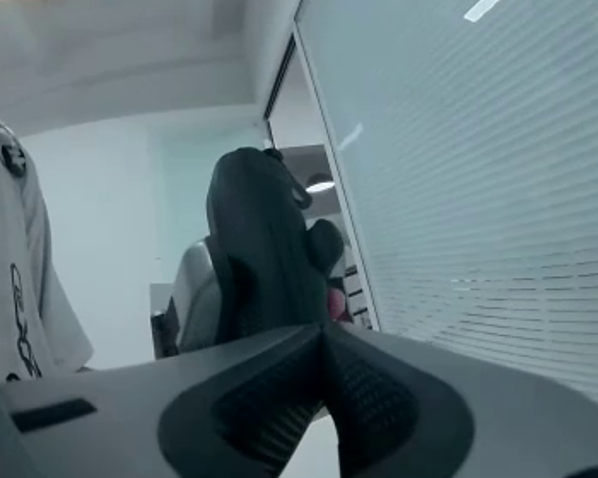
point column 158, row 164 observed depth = 5.7 ft
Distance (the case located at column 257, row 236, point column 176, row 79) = 8.1 ft
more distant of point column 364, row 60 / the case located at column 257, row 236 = point column 364, row 60
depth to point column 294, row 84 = 5.0 ft
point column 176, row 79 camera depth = 6.2 ft
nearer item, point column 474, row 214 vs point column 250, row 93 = point column 474, row 214
